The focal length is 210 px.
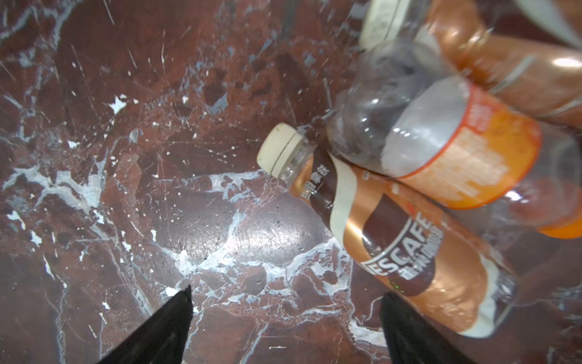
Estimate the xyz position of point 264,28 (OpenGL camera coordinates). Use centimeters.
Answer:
(-1.8, 9.7, -13.9)

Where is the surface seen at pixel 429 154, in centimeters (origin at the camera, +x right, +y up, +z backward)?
(6.7, 1.2, -10.2)

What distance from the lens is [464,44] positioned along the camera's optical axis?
10.6 cm

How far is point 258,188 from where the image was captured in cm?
16.4

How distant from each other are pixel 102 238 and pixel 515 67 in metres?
0.301

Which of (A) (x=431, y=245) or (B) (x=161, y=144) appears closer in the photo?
(A) (x=431, y=245)

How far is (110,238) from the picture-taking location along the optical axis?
0.174 metres

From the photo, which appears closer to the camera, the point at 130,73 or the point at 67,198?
the point at 130,73

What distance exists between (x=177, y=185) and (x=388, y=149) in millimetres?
154

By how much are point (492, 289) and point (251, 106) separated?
17.6 cm

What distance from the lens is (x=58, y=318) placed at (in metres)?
0.194

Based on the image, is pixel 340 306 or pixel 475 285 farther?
pixel 340 306

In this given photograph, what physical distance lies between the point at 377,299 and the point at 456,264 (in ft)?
0.308

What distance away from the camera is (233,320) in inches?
7.59

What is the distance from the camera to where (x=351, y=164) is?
12.9 cm

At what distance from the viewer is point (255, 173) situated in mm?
161

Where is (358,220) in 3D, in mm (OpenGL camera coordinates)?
(38, -21, -120)

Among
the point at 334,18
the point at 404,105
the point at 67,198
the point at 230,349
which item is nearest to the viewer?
the point at 404,105

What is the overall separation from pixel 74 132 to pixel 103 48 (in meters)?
0.064

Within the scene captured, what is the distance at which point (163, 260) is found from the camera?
0.587 feet

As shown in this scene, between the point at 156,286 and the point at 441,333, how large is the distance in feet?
0.876

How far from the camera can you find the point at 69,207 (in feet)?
0.551

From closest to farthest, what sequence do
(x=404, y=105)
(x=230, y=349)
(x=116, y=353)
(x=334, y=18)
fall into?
(x=116, y=353) < (x=404, y=105) < (x=334, y=18) < (x=230, y=349)
